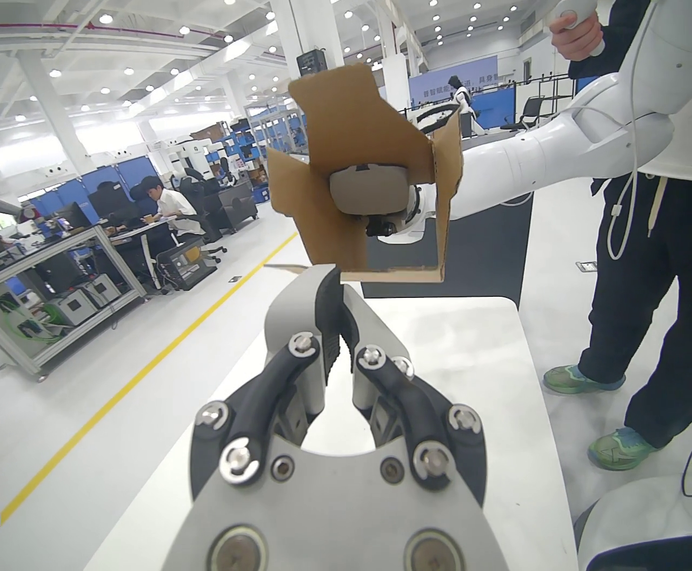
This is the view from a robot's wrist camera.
1. I want to know how far the carton at (346, 125) is from the surface at (140, 288). Give it in centimeters.
Roughly 336 cm.
2. How far does the surface at (77, 479) sit from the surface at (95, 139), in centimeters?
Roughly 646 cm.
3. I'd like the distance from the camera to the carton at (346, 125). Give it in centimeters.
Roughly 13 cm.
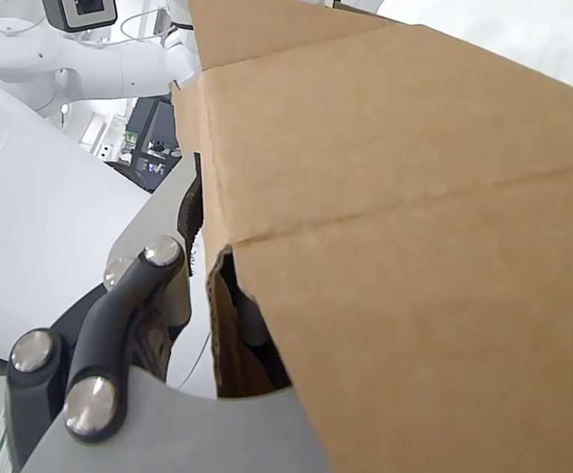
4. I want to know how far the surface at (27, 404) is from the carton at (448, 245). Give it in centimeters.
Roughly 8 cm.
5. How far does the surface at (281, 200) sit from the surface at (29, 135), in centimeters?
Roughly 35 cm.
6. I'd like the distance from the camera to the surface at (191, 354). Give it in centimeters.
Roughly 38 cm.
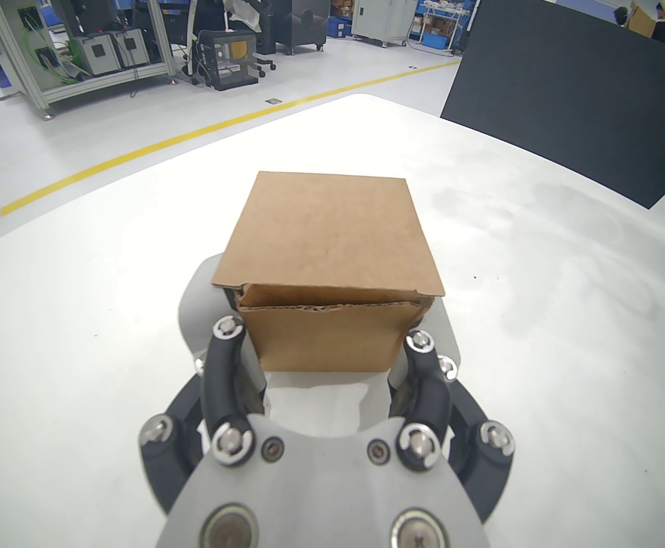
7. I want to know how far the carton at (328, 245) is from the surface at (165, 339). Give it in centimeters.
Roughly 13 cm.
8. How far does the surface at (319, 385) sit from the surface at (302, 95), in centimeters?
Roughly 284 cm.
9. I'd like the distance from the camera to the carton at (328, 245). Give it in centimeters.
Roughly 10 cm.
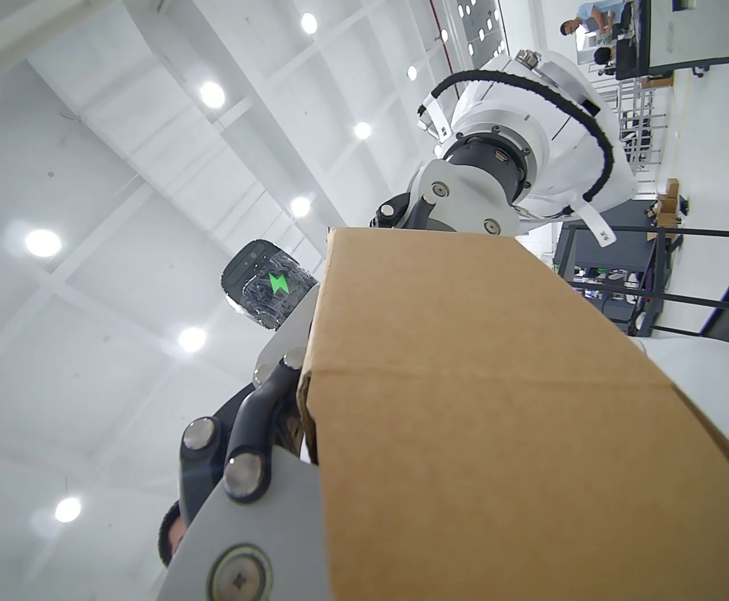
10. I want to know how far the surface at (355, 316) is from the carton wall at (483, 398). Give it in centimeters.
Roughly 4 cm.
11. How far does the surface at (70, 54) sit from the surface at (405, 239), in centimeters?
Roughly 394 cm.
12. I'd like the distance from the camera to the carton wall at (483, 398). Give it in centimeters.
Roughly 6 cm.
